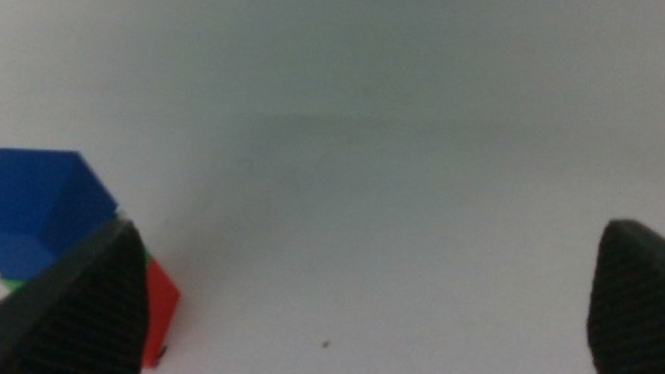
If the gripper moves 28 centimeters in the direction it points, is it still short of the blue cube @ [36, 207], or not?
nope

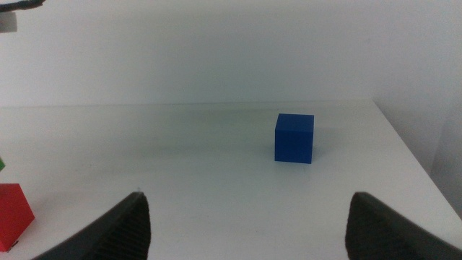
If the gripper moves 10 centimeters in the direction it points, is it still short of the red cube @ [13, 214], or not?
yep

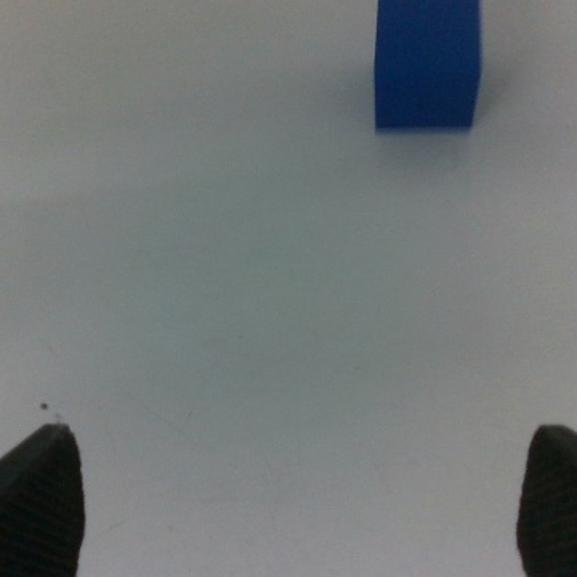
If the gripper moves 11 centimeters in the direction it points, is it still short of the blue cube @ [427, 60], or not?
yep

